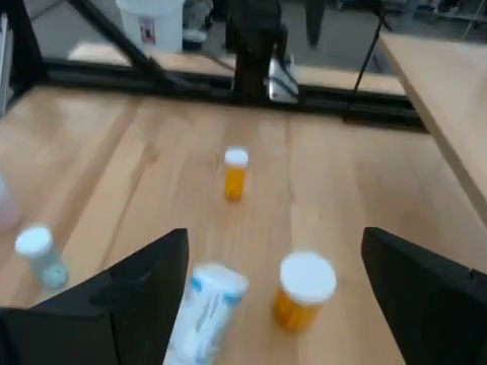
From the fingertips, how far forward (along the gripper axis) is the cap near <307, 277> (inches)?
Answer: 4.7 in
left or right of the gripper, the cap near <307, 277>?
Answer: Right
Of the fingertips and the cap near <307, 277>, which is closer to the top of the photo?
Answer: The fingertips
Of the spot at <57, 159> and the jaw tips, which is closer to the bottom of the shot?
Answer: The jaw tips
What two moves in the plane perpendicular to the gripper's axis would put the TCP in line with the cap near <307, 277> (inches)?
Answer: Right 1.6 in; down 4.0 in
